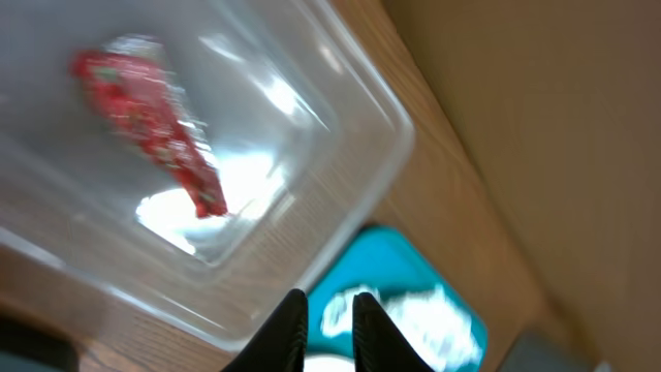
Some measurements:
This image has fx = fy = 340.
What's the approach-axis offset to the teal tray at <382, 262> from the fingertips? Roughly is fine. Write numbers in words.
two hundred twenty-seven millimetres

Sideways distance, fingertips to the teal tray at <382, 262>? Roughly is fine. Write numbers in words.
right: fifty-seven millimetres

